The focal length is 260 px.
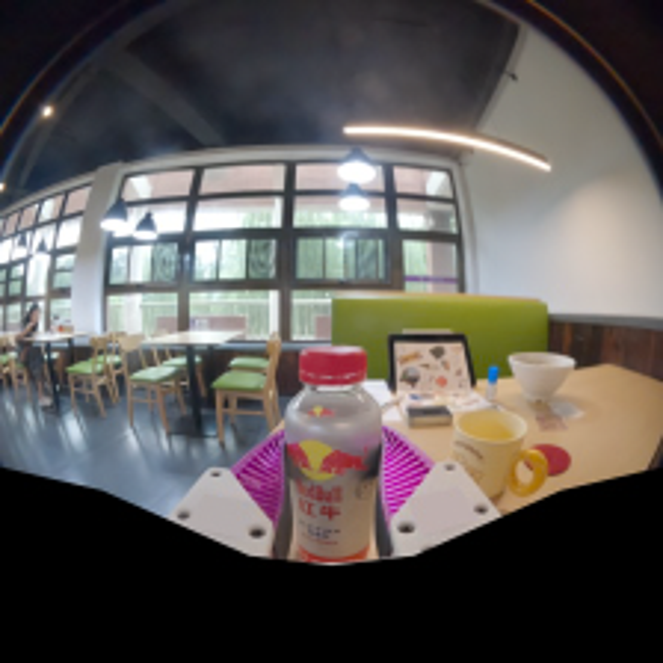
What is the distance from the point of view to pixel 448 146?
268.7 centimetres

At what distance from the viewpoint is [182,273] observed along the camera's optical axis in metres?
2.826

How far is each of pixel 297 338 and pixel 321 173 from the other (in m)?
2.189

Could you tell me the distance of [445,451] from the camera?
0.344 meters

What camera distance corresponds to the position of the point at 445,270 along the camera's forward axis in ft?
10.490

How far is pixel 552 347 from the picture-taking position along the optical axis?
3.697ft

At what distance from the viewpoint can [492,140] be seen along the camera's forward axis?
64.84 inches

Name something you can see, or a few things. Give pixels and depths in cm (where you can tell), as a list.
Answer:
- yellow cup (495, 454): 19.8 cm
- light table (608, 445)
- clear plastic bottle (332, 469)
- white cup (543, 377): 40.7 cm

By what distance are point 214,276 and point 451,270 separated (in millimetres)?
3086

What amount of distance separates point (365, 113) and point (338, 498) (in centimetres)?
328.0

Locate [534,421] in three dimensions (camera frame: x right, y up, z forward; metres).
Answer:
(0.387, -0.177, 0.356)

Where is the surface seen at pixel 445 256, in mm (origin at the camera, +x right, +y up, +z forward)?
(1527, 1007, 3187)

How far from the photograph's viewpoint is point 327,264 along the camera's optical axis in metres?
3.063

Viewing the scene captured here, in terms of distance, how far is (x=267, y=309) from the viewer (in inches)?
118.88

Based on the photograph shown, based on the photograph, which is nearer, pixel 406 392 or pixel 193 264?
pixel 406 392

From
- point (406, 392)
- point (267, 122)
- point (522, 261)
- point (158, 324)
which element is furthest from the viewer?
point (158, 324)

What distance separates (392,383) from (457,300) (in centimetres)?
76.7

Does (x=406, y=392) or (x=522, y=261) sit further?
(x=522, y=261)
